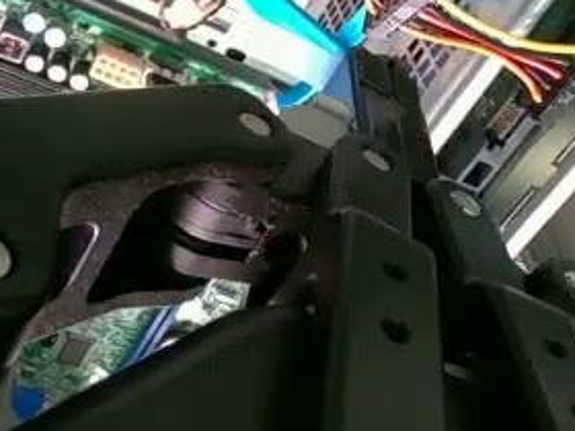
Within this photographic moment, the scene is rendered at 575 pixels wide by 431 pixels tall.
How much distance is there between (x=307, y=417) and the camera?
0.252 feet

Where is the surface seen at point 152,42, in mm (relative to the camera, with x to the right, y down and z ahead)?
(-56, -72, 335)

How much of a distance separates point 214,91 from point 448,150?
0.381ft

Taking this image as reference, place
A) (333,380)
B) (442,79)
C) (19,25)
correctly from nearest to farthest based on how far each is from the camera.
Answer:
(333,380) < (442,79) < (19,25)

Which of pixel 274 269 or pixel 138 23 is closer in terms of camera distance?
pixel 274 269

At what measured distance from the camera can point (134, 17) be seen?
33.1 centimetres

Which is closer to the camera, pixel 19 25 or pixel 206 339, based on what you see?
pixel 206 339

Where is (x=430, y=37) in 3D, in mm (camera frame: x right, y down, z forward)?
(34, -43, 191)

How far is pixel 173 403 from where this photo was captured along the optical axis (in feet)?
0.245

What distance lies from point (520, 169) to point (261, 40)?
160 mm

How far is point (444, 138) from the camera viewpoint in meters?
0.216

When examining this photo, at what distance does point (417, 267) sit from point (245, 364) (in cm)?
2.6

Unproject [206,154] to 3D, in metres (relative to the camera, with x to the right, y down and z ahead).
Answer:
(-0.010, -0.008, 0.105)

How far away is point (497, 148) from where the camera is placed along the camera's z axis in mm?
213

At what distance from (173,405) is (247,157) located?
4.5cm

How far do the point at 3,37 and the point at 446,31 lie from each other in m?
0.199

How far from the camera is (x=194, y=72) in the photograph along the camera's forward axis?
0.344m

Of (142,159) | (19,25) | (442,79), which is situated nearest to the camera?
(142,159)

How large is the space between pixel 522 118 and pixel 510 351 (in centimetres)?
12.7

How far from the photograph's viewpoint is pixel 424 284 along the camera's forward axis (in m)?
0.094

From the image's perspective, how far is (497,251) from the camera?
11.9cm

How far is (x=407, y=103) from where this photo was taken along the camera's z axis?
152mm

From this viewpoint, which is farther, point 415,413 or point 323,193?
point 323,193
